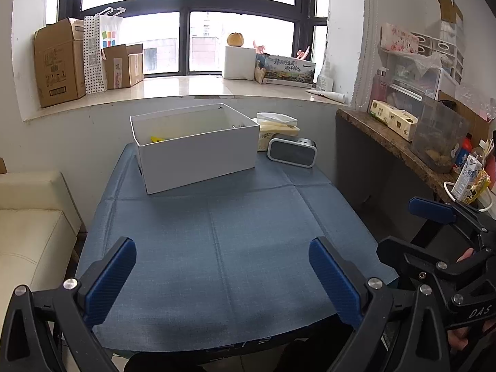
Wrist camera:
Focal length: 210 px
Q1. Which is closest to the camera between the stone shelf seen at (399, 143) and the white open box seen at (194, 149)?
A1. the white open box

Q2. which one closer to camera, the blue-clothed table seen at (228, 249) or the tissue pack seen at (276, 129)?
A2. the blue-clothed table

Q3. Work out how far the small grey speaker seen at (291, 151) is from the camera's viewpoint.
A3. 0.557m

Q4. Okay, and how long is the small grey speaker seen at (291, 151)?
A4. 0.139m

